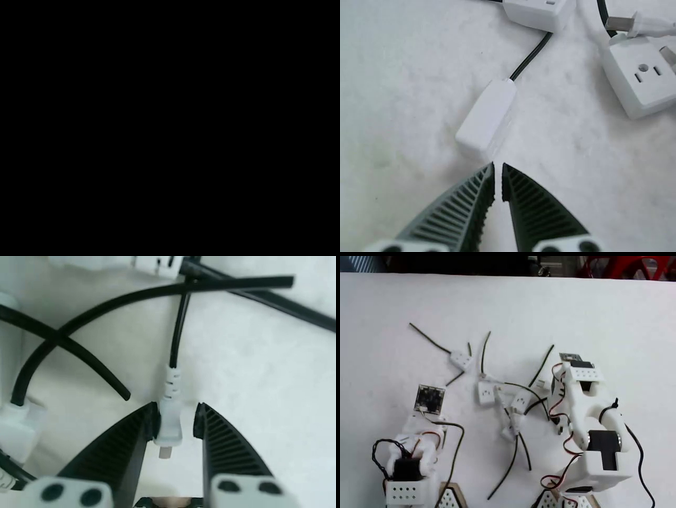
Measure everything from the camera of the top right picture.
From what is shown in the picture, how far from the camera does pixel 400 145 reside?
0.170m

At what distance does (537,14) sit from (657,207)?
14.7 centimetres

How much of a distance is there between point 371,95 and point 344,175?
0.204 ft

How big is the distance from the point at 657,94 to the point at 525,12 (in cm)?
10.6

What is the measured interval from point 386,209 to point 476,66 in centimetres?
11.8

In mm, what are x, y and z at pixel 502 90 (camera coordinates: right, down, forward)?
(-3, -21, 142)

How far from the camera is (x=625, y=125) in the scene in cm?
15.1

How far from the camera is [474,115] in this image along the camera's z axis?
0.139m

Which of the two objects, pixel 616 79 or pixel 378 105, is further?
pixel 378 105

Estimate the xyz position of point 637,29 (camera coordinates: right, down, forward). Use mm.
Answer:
(81, -60, 149)

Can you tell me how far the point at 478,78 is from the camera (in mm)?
179

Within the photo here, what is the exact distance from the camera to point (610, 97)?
0.521 ft

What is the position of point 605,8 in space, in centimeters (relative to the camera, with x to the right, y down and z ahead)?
(6.8, -8.2, 16.6)

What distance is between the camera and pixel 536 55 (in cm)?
17.8

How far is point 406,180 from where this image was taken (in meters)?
0.161

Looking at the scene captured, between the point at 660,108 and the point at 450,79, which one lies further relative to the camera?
the point at 450,79

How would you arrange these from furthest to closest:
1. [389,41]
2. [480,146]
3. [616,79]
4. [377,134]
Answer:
[389,41]
[377,134]
[616,79]
[480,146]

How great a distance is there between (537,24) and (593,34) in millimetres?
42

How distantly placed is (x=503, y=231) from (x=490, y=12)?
0.167 metres

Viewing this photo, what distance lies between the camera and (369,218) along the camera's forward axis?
15.6cm

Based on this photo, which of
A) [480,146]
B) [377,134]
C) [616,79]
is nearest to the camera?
[480,146]

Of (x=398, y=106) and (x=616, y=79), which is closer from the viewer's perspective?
(x=616, y=79)

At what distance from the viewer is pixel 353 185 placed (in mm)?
165
